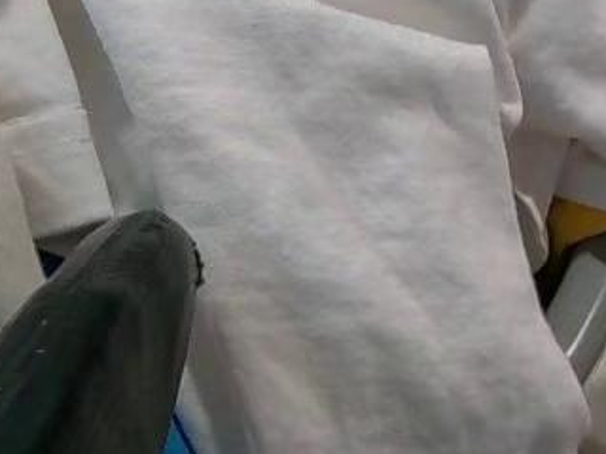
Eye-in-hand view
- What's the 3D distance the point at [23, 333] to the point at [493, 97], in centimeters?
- Straight line: 8.2 cm.
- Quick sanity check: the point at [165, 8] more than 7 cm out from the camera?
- yes
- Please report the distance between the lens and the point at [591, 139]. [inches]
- Somewhere near 6.0 in.
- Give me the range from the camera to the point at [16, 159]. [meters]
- I'd say 0.123 m.
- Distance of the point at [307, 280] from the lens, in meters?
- Depth: 0.115 m.
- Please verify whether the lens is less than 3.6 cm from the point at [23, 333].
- no
